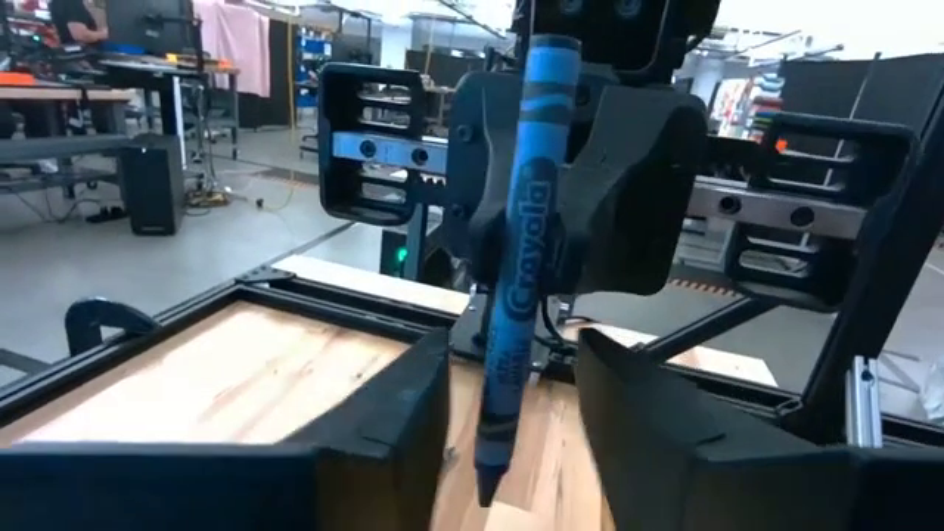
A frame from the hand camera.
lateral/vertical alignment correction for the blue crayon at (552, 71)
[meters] Right by 0.003 meters; up by 0.059 meters.
